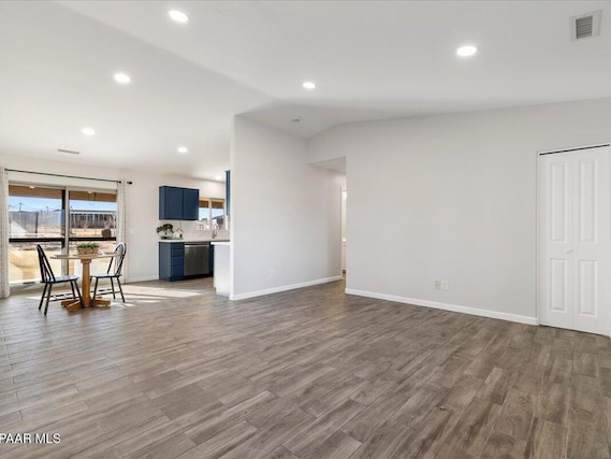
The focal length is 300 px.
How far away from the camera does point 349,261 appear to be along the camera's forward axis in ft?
17.7

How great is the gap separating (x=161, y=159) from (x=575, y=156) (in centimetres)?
686

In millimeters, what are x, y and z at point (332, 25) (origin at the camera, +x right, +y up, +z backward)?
(211, 1627, -2434)

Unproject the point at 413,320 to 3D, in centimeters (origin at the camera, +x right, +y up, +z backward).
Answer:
(135, -114, -386)

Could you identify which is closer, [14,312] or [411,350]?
[411,350]

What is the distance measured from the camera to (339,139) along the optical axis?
5597 millimetres

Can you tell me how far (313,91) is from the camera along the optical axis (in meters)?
3.89

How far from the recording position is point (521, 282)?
3.87 meters

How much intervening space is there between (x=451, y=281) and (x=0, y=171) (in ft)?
25.7

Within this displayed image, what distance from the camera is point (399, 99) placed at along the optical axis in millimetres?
3980

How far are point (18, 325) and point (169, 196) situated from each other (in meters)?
4.41

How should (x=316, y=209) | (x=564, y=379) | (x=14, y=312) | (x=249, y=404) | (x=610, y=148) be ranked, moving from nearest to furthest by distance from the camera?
(x=249, y=404), (x=564, y=379), (x=610, y=148), (x=14, y=312), (x=316, y=209)

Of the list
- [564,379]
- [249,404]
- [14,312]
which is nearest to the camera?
[249,404]

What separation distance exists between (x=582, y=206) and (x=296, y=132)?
428 centimetres

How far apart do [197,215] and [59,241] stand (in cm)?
300

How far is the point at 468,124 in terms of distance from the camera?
13.9 ft

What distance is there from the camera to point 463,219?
4.28 metres

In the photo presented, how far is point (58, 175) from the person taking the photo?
6.11 meters

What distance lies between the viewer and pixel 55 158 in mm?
5941

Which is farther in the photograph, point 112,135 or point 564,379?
point 112,135

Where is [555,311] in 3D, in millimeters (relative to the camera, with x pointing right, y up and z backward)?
(2973, -971, -3709)

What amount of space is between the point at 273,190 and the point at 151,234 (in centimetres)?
404

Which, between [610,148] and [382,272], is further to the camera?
[382,272]
